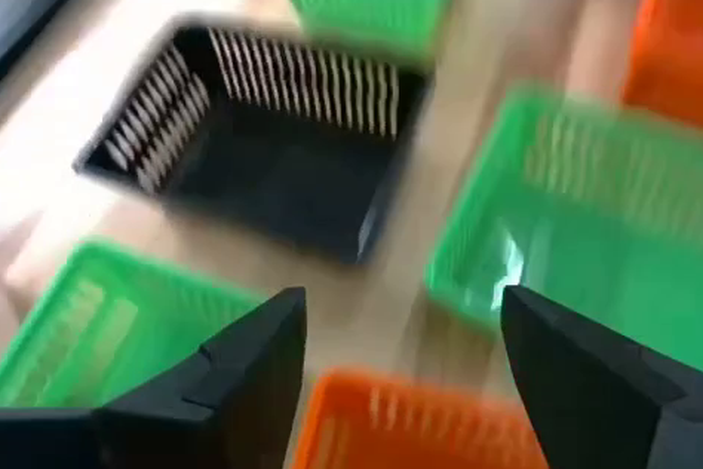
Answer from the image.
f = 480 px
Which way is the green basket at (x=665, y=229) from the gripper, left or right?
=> right
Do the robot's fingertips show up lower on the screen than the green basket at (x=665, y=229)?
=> Yes.
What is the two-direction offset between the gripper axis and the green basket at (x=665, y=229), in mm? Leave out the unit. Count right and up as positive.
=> 148, -32
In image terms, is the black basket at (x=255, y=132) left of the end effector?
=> Yes.
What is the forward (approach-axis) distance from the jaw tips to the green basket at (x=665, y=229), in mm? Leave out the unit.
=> 142
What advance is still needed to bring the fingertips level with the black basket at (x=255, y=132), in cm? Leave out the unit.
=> 20.5
